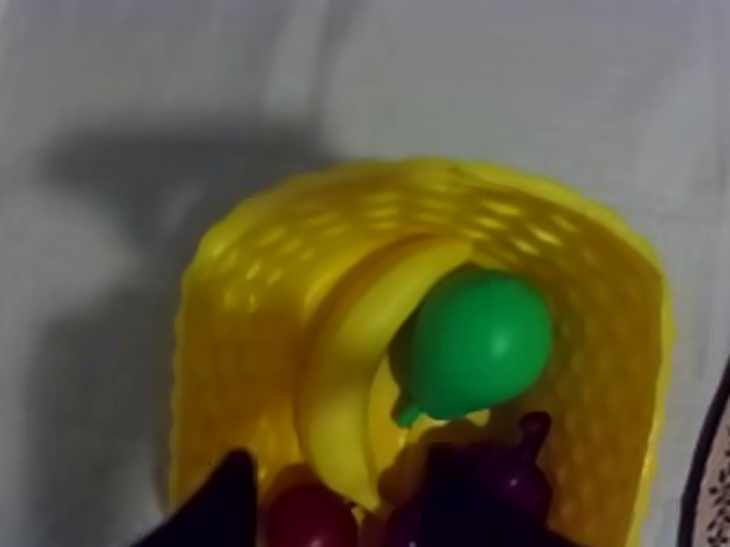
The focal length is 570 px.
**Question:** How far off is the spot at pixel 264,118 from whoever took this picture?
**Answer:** 30.1 centimetres

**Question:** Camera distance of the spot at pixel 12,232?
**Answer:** 30.3 centimetres

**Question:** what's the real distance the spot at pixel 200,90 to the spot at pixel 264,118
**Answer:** 4.3 centimetres

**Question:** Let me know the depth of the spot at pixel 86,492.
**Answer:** 30.5 centimetres

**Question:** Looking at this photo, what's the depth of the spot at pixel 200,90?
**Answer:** 30.2 centimetres

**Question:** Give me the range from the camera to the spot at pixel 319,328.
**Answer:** 27.2 centimetres

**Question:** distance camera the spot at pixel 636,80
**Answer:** 30.3 centimetres

